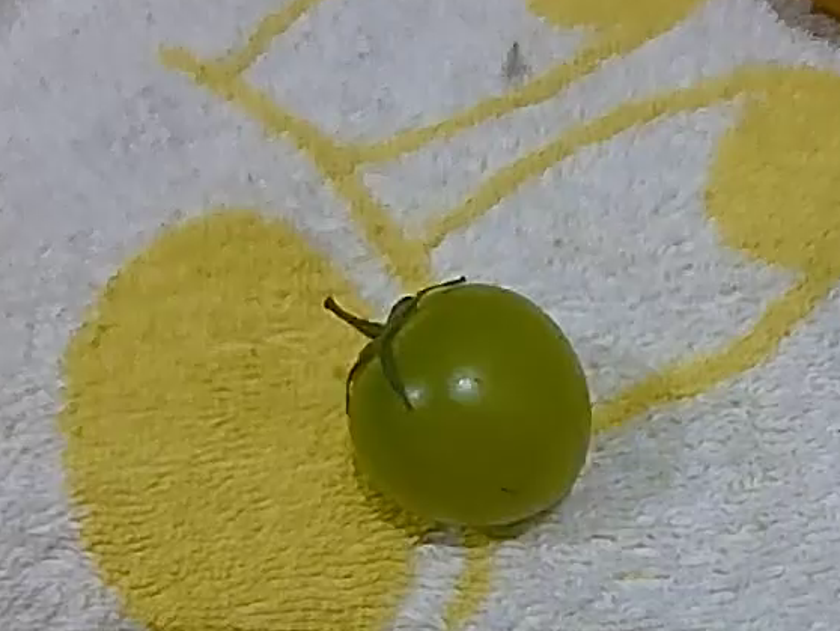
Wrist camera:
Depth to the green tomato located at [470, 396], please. Approx. 4 in
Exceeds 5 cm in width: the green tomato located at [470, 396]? No
